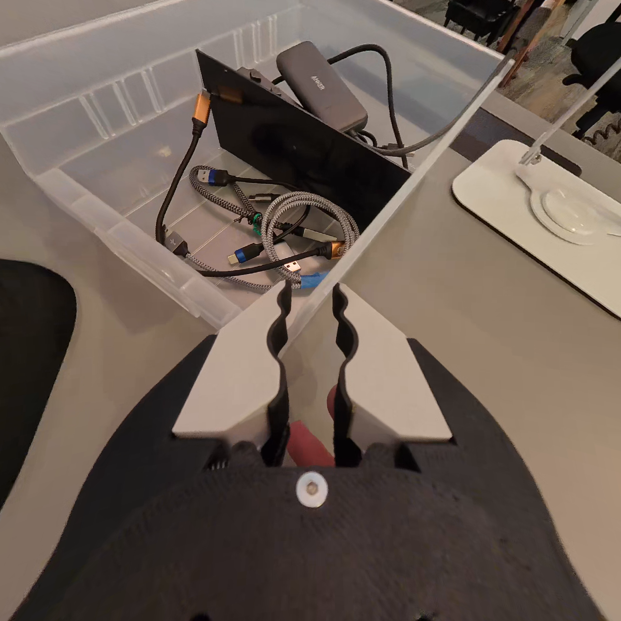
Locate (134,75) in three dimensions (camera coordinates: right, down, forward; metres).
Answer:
(-0.127, -0.169, 0.188)

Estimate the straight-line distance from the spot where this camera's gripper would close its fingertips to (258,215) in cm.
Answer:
10.2

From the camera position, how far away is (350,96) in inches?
8.55

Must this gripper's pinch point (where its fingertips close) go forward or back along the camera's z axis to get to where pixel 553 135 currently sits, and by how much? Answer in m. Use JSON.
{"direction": "forward", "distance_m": 0.211}

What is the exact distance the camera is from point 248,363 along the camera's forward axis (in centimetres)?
8.3

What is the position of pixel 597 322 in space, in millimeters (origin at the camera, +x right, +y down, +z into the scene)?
(263, 11, 239)

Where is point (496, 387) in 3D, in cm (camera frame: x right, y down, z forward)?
(14.4, 6.0, 20.2)

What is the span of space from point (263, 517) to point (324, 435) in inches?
5.39

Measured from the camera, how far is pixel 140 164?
0.22m

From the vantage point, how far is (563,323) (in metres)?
0.23

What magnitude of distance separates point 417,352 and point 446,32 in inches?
11.37

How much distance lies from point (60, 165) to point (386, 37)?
31.1cm

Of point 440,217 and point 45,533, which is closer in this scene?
point 45,533

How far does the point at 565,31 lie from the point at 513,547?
169.97 inches

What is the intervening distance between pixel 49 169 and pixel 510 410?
0.37 m

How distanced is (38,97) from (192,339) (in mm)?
171

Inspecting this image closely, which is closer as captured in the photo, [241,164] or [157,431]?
[157,431]

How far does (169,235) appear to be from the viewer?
0.21 m

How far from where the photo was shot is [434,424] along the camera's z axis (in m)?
0.07

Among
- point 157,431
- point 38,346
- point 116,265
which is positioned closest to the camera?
point 157,431

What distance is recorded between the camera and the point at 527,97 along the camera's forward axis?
1920mm

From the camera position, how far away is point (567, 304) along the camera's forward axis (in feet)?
0.80

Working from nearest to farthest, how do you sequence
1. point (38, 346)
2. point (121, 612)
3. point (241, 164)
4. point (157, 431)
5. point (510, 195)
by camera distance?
point (121, 612), point (157, 431), point (38, 346), point (241, 164), point (510, 195)

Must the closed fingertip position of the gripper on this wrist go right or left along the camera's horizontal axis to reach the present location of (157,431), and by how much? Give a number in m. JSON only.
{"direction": "left", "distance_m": 0.038}

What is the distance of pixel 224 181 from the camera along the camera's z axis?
231 mm

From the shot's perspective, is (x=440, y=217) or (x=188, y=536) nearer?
(x=188, y=536)

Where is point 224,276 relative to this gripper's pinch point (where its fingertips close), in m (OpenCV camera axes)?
(-0.062, -0.010, 0.036)
